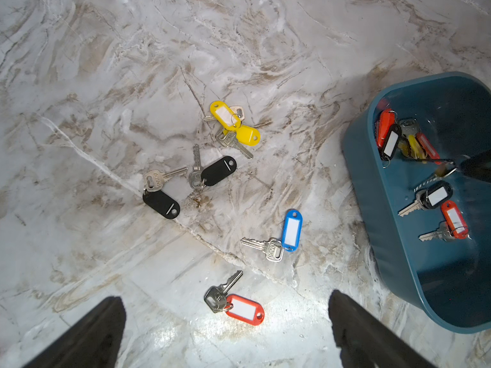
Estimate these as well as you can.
Vertical direction from the tool axis to the white insert at x=244, y=310 in wrist view - down
fingertip plane to the red key tag at x=455, y=219 - 16.8 cm
Euclidean distance to the blue tag at x=293, y=223 from fingertips - 18.8 cm
lateral correction for the white insert at x=244, y=310 - right 2.0 cm
TCP approach offset of the white insert at x=244, y=310 - 9.8 cm
TCP lateral offset to the red key tag at x=455, y=219 - right 29.7 cm
